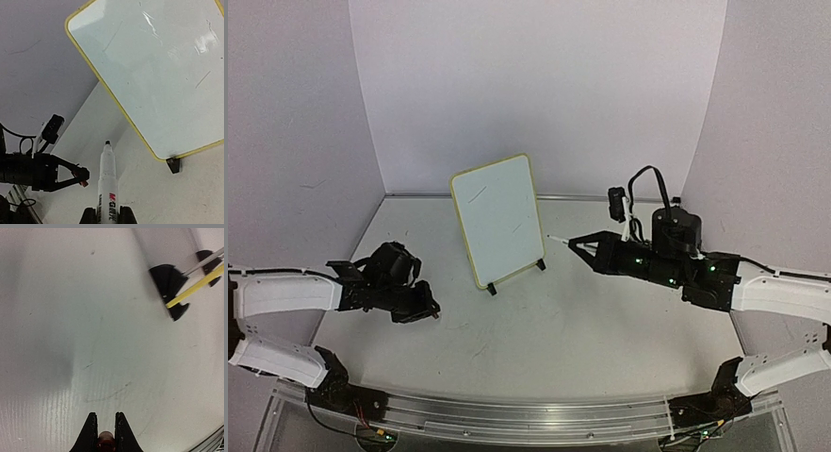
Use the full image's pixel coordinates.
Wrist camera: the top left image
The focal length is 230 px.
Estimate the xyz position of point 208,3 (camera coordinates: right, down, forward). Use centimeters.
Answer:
(12.7, -14.1, 25.9)

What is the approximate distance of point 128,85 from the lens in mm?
349

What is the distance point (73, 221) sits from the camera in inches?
19.47

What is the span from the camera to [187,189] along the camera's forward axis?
37.0cm

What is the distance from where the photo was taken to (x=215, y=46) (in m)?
0.284

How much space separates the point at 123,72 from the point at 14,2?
52.7 cm

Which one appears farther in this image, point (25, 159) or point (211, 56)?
point (25, 159)

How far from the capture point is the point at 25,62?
69.2 centimetres

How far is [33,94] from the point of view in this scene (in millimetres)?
725

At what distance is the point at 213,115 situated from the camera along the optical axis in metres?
0.339

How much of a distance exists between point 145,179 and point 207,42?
0.928 ft

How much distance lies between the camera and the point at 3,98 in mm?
667

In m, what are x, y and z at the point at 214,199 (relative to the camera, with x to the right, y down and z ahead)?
(0.164, 0.141, 0.325)

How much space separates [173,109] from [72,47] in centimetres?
53.9

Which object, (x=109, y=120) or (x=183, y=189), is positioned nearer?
(x=183, y=189)

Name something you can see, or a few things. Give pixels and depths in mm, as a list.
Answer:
- white marker [107, 179]: 108 mm

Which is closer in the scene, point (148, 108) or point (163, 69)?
point (163, 69)

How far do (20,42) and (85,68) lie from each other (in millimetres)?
256
